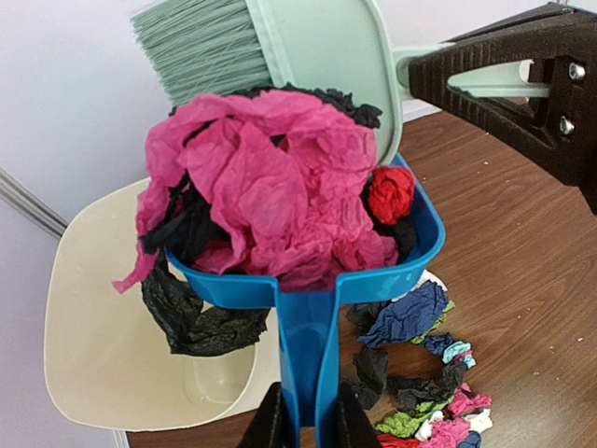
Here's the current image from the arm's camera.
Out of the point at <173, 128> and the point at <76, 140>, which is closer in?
The point at <173, 128>.
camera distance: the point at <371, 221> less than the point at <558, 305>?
Yes.
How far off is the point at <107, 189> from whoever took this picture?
~50.0 centimeters.
